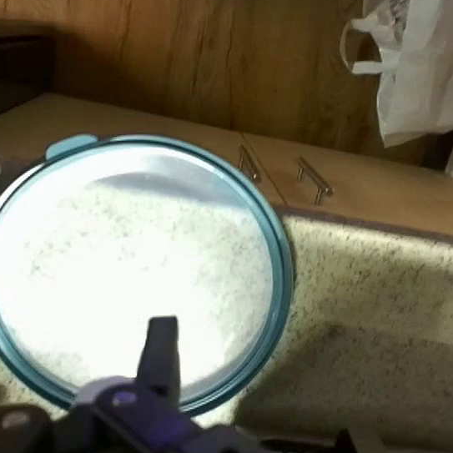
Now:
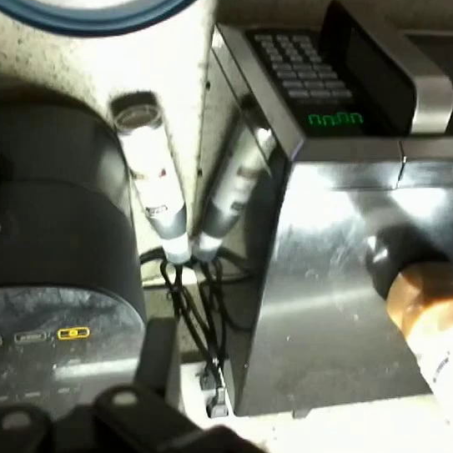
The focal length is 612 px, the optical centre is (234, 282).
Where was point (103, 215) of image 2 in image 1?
out of view
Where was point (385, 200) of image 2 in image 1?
out of view
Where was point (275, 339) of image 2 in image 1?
out of view
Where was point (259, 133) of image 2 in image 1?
out of view
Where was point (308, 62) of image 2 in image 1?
out of view
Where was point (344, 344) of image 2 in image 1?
out of view
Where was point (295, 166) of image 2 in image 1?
out of view
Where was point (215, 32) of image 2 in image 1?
hidden
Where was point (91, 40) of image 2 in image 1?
hidden
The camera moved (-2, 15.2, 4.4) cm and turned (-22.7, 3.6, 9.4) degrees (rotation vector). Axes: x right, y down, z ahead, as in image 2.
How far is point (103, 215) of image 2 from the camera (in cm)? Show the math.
In image 1: out of view, so can't triangulate
Depth ≈ 54.0 cm
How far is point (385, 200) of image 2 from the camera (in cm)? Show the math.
In image 1: out of view, so can't triangulate
Depth ≈ 47.5 cm
